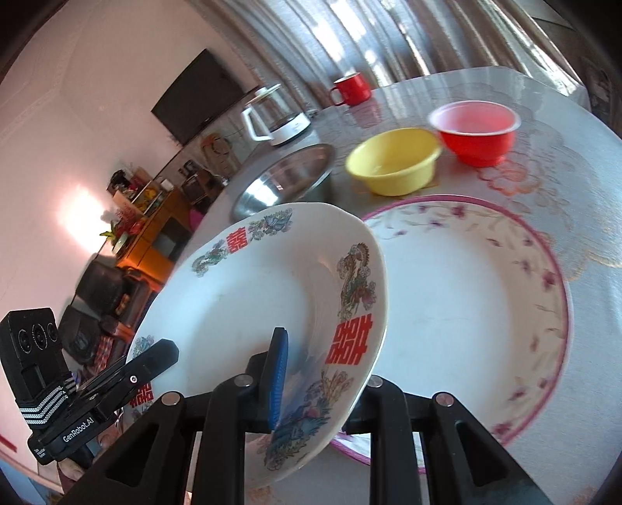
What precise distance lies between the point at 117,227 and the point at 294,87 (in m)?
2.48

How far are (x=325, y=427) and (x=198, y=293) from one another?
0.529 ft

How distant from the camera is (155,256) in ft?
7.86

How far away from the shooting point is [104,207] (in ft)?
7.17

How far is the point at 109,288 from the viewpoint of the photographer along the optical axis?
2067 millimetres

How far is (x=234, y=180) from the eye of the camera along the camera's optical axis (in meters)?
0.66

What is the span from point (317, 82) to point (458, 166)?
1741 mm

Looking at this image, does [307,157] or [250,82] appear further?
[250,82]

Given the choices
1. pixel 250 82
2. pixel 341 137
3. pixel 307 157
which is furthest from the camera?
pixel 250 82

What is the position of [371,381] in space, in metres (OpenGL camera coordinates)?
(0.023, -0.039, -0.076)

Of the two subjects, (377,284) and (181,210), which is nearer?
(377,284)

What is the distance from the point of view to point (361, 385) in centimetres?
6.6

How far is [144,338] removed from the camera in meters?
0.16

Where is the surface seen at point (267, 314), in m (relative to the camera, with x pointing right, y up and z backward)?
(-0.025, -0.028, -0.155)

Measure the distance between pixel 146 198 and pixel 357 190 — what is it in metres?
3.30

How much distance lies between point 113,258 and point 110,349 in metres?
1.18

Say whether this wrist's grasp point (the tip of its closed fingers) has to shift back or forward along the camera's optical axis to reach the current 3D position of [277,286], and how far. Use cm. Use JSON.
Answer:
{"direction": "forward", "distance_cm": 3.5}

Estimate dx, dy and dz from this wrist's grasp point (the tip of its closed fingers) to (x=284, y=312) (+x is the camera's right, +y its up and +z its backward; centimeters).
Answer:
(-1.4, 1.1, -2.0)

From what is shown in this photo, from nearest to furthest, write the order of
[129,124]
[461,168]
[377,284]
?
[377,284] < [461,168] < [129,124]

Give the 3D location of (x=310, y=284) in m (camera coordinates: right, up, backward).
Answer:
(0.003, -0.008, -0.146)

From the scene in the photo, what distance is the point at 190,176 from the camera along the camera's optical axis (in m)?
2.39

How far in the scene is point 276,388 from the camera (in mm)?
77

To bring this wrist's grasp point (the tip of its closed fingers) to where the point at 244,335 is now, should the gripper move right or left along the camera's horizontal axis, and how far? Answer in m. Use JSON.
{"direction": "left", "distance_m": 0.042}

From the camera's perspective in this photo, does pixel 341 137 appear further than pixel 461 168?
Yes

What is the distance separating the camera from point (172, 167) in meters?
2.38

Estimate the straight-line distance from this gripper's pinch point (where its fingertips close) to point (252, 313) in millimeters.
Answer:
50

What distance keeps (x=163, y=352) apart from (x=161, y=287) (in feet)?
8.85
